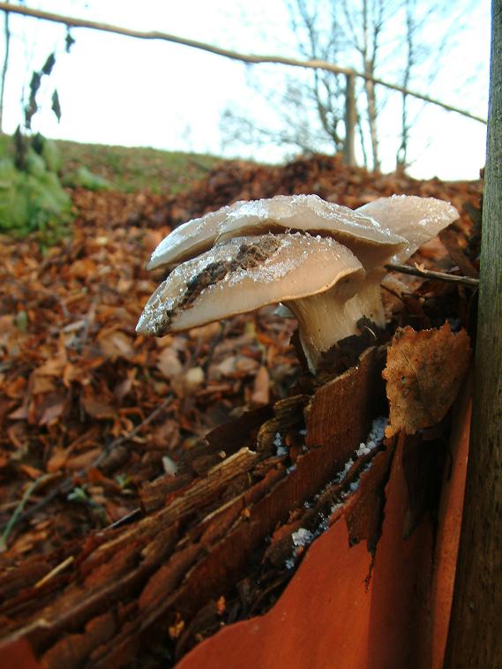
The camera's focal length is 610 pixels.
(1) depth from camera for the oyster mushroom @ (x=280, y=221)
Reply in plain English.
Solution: From the lens, the oyster mushroom @ (x=280, y=221) is about 214 mm away.
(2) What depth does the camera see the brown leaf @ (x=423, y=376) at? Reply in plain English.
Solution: The distance from the camera to the brown leaf @ (x=423, y=376) is 213 mm.
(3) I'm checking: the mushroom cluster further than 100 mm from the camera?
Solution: yes
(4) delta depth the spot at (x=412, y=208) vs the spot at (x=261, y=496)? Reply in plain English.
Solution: The offset in depth of the spot at (x=412, y=208) relative to the spot at (x=261, y=496) is 58 mm.
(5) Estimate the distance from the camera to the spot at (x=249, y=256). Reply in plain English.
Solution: The spot at (x=249, y=256) appears at a camera distance of 210 mm.
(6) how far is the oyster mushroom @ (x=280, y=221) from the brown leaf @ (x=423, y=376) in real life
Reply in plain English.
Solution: A straight line from the brown leaf @ (x=423, y=376) to the oyster mushroom @ (x=280, y=221) would be 73 mm long.
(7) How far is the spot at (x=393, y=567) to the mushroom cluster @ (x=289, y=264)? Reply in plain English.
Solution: Taking depth into account, the spot at (x=393, y=567) and the mushroom cluster @ (x=289, y=264) are 117 mm apart.
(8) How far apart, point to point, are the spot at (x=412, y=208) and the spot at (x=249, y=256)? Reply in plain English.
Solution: The straight-line distance between the spot at (x=412, y=208) and the spot at (x=249, y=256) is 87 mm.
